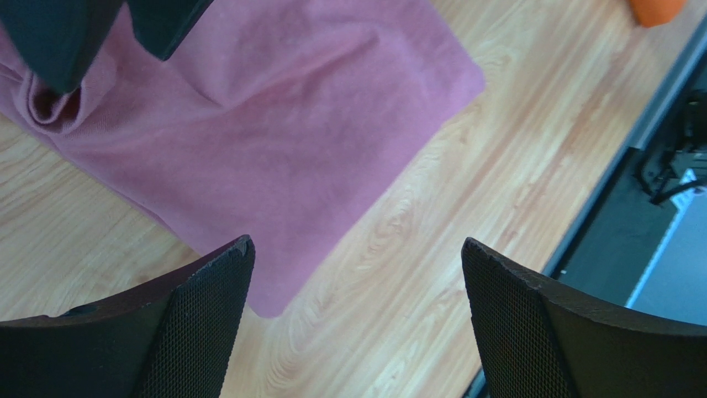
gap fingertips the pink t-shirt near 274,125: 10.9 cm
